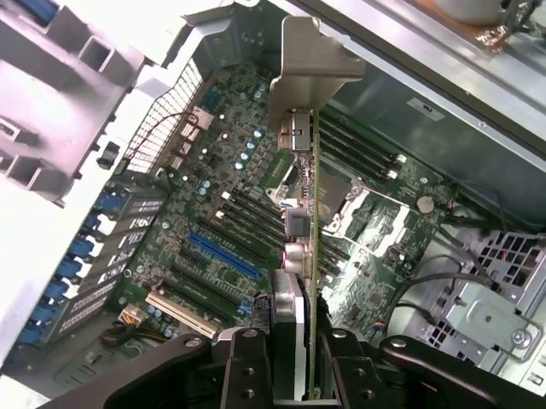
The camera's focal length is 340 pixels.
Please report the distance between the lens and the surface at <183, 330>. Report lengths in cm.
It's about 38.3 centimetres away.

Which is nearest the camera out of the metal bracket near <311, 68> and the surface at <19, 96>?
The metal bracket near <311, 68>, I think.

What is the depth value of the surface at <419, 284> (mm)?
The camera is 396 millimetres from the surface at <419, 284>.

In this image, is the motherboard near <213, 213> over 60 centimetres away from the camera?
No

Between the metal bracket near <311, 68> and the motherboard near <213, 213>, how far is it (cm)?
Close to 29.5 centimetres.

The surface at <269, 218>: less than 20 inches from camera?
Yes

